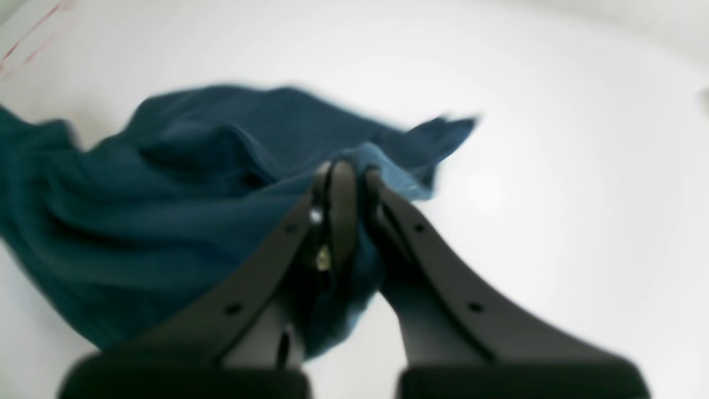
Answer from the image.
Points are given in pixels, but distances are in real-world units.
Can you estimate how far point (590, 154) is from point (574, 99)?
3.1 inches
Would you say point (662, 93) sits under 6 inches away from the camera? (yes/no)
No
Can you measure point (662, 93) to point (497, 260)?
13.2 inches
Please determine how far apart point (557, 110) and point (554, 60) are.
3.2 inches
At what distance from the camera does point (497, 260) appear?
12.7 inches
